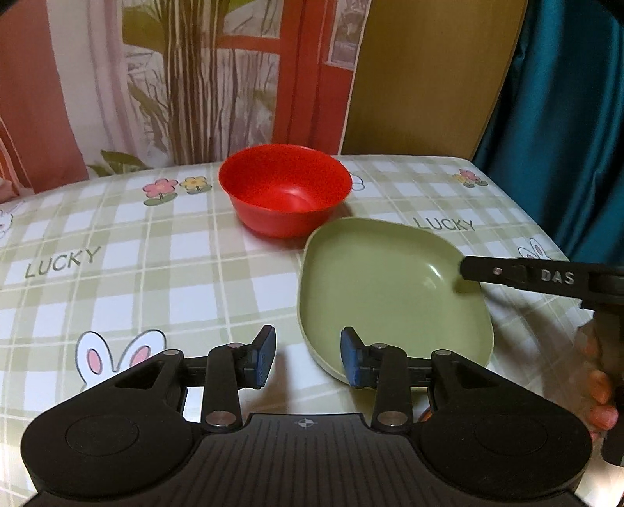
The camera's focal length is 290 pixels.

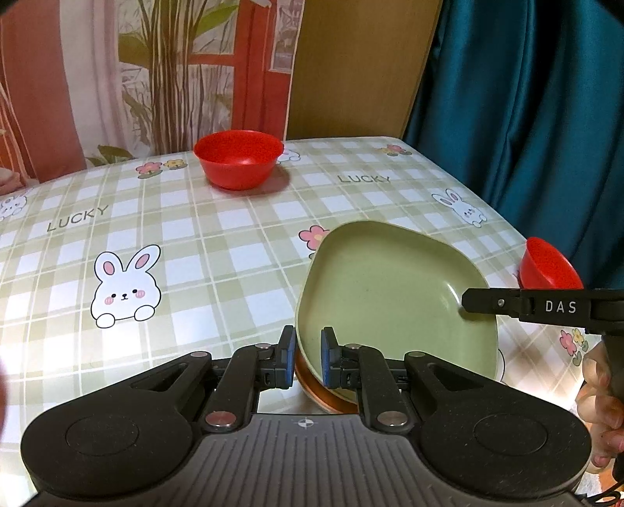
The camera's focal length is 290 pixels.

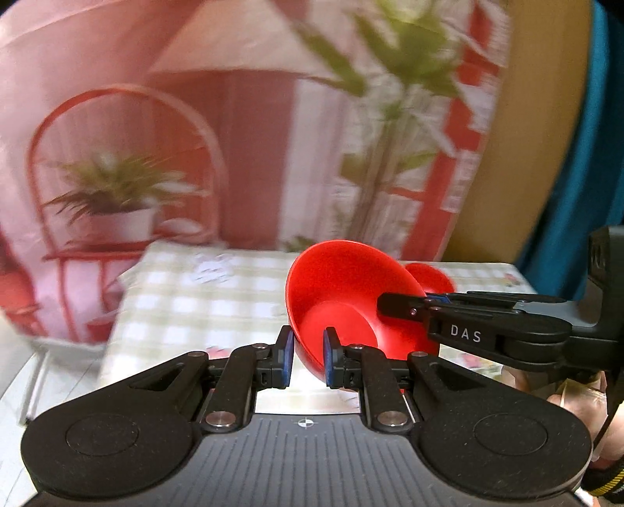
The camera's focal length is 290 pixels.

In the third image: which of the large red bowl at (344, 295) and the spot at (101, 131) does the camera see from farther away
The spot at (101, 131).

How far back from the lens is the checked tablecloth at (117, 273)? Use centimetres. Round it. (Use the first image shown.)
About 21 cm.

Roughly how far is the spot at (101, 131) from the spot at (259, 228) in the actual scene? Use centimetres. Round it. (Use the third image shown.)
About 35 cm.

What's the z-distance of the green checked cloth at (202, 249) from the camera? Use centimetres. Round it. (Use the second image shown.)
About 28 cm.

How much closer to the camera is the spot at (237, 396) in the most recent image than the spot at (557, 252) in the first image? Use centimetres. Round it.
27 cm.

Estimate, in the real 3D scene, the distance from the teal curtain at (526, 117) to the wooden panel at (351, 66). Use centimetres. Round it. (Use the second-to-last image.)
About 36 cm.

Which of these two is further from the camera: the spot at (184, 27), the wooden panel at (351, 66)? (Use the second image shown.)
The wooden panel at (351, 66).

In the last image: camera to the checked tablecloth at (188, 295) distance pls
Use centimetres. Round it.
About 44 cm.

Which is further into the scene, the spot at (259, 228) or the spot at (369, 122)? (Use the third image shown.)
The spot at (259, 228).

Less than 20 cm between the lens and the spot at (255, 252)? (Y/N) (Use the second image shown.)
N.

